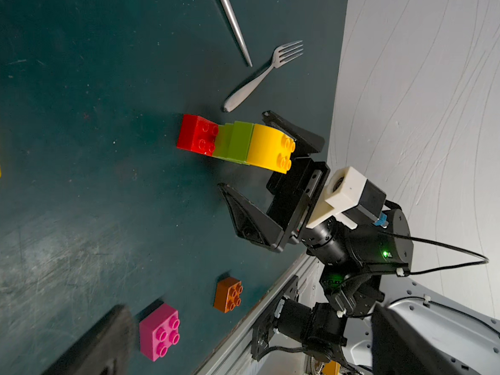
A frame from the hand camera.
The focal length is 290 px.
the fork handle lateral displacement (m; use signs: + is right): -0.023
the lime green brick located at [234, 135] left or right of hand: left
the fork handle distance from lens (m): 0.343
